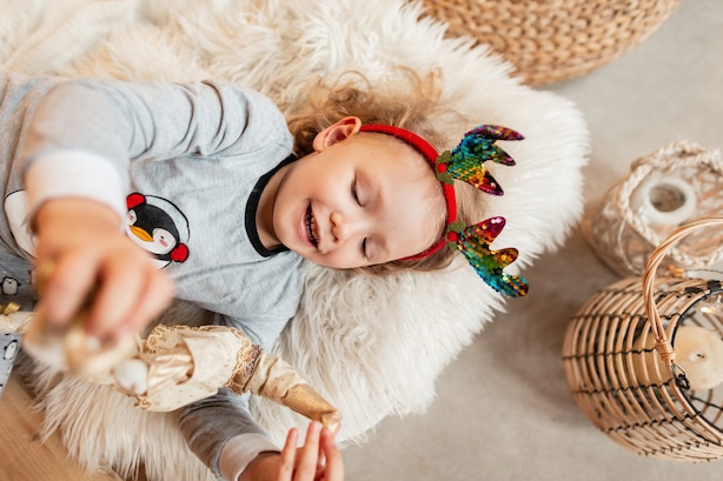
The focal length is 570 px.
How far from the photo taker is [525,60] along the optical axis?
1.19 meters

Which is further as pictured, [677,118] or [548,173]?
[677,118]

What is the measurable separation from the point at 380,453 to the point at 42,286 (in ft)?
3.08

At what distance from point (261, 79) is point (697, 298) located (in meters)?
0.82

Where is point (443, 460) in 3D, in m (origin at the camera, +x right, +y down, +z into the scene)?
(0.17, 0.46, 1.19)

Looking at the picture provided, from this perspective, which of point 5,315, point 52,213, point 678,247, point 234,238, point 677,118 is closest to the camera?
point 52,213

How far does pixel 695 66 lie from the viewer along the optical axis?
4.55 feet

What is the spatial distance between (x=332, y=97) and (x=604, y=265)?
2.41 feet

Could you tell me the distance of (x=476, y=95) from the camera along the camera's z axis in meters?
1.01

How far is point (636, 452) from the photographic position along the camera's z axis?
106cm

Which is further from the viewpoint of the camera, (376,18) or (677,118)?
(677,118)

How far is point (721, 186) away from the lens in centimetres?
112

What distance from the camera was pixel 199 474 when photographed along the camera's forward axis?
3.08ft

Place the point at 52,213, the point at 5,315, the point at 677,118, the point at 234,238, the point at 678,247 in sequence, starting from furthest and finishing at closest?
1. the point at 677,118
2. the point at 678,247
3. the point at 234,238
4. the point at 5,315
5. the point at 52,213

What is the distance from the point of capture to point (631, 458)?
1.19 m

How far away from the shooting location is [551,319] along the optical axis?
1259 mm

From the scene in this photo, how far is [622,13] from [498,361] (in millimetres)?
756

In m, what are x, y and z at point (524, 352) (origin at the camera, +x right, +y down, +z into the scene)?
(0.36, 0.24, 1.24)

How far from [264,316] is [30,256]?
364mm

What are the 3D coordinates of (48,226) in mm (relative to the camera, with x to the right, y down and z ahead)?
(-225, -10, 412)

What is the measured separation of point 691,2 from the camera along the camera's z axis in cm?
142

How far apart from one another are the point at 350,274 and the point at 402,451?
44cm

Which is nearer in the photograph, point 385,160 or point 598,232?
point 385,160
